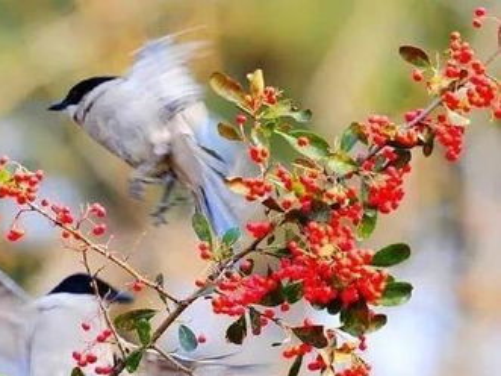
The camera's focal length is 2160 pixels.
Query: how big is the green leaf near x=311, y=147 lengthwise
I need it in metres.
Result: about 0.04 m
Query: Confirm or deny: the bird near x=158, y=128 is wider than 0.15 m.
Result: no
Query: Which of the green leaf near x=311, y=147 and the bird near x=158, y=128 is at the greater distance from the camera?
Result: the bird
